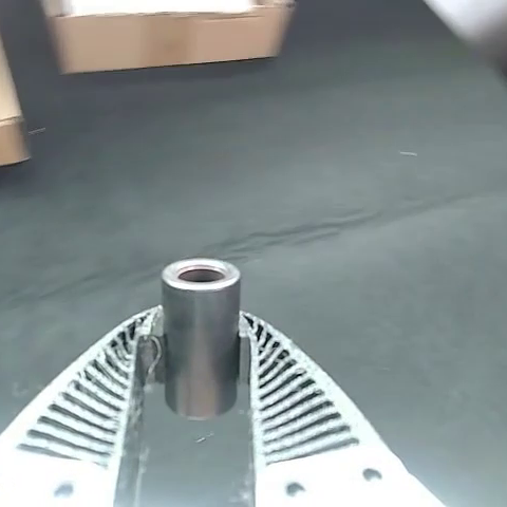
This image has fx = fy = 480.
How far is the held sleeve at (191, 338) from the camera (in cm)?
12.2
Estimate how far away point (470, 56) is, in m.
0.488
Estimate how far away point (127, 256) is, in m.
0.312
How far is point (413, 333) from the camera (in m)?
0.310
